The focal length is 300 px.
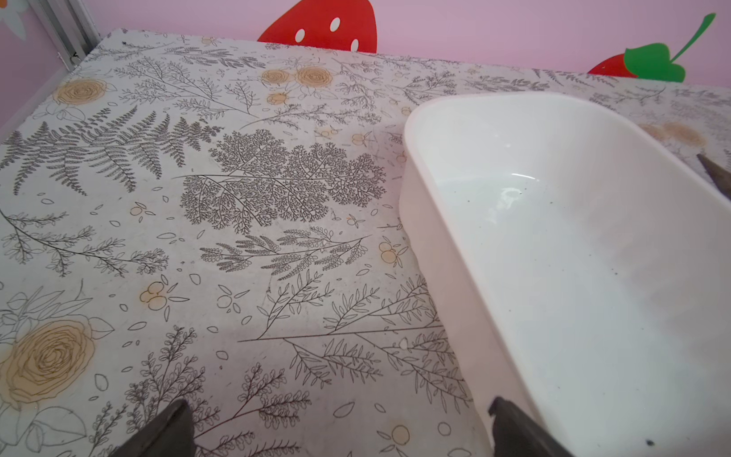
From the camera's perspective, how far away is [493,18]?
370 millimetres

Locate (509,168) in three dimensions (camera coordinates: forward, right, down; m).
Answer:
(0.232, 0.107, -0.041)

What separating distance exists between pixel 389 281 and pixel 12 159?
0.921 ft

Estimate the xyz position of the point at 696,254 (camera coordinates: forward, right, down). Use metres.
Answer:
(0.172, 0.181, 0.013)

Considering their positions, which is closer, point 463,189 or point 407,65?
point 463,189

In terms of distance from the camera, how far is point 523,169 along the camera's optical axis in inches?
9.12

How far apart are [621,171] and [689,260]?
5.8 centimetres

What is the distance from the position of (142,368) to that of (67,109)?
23.5 centimetres

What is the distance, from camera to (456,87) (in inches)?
12.86

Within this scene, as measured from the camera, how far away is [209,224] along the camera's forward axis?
0.19 m

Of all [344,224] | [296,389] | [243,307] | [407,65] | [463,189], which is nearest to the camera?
[296,389]

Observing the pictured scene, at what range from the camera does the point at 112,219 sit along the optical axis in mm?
185

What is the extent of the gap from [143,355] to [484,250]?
0.660 ft

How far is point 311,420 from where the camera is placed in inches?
5.31

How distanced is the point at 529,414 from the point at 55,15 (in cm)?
50.4

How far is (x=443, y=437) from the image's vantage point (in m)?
0.14

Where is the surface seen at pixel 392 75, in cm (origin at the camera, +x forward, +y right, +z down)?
(32.9, 2.8, -15.3)

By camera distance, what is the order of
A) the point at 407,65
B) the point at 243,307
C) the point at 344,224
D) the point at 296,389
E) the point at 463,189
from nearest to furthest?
the point at 296,389 → the point at 243,307 → the point at 344,224 → the point at 463,189 → the point at 407,65

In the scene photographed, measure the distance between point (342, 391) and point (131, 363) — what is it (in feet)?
0.34

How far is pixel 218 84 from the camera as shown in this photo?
285 millimetres

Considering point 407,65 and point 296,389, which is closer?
point 296,389

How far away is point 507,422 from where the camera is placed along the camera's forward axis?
0.08 m

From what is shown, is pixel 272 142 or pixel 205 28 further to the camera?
pixel 205 28
